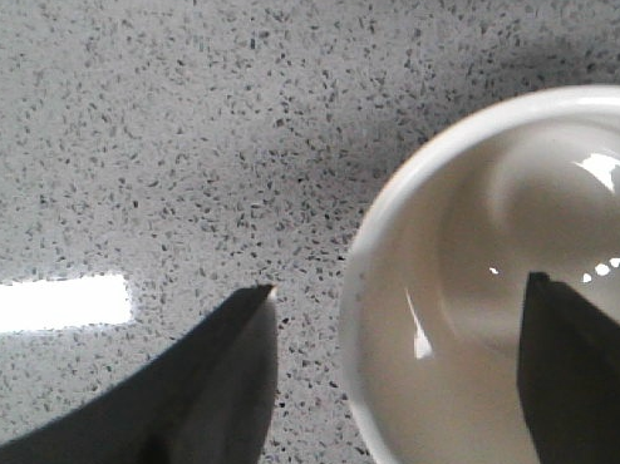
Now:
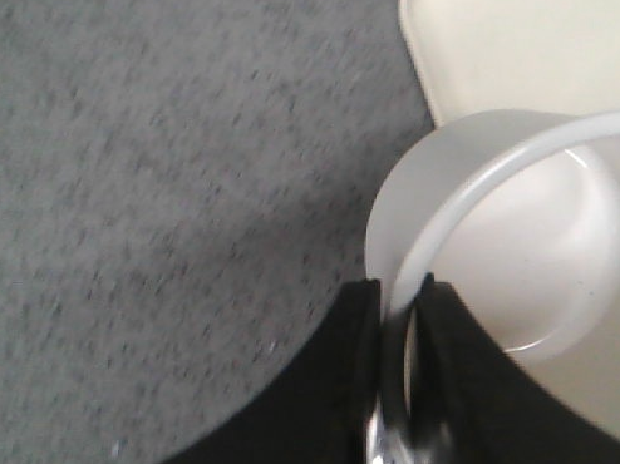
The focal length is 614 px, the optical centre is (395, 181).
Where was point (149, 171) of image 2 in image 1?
out of view
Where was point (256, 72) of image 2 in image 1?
out of view
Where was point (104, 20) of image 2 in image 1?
out of view
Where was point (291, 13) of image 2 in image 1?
out of view
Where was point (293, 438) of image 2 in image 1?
on the gripper
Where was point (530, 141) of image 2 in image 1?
moved
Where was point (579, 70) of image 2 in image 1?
out of view
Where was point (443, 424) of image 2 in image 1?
on the gripper
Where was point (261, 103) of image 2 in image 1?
out of view
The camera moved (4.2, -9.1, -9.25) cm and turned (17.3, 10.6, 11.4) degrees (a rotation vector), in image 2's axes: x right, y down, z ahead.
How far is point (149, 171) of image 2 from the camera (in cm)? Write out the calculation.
Same point in image 1: out of view, so can't triangulate
Depth ≈ 32.0 cm
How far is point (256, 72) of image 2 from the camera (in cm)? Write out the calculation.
Same point in image 1: out of view, so can't triangulate
Depth ≈ 32.9 cm
